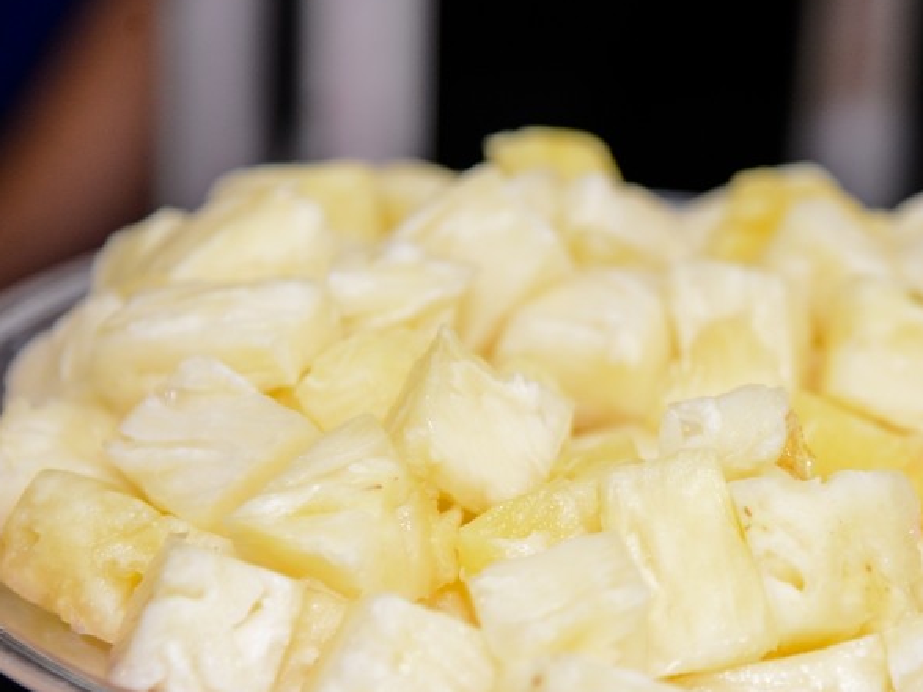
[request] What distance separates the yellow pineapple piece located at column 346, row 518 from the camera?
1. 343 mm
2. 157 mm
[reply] 1. 343 mm
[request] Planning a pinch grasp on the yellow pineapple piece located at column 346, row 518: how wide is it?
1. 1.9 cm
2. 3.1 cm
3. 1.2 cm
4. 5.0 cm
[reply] 2. 3.1 cm
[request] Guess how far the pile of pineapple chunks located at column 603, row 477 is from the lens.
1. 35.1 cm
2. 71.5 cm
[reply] 1. 35.1 cm
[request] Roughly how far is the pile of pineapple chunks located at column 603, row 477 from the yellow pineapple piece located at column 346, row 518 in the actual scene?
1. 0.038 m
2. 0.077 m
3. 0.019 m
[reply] 1. 0.038 m
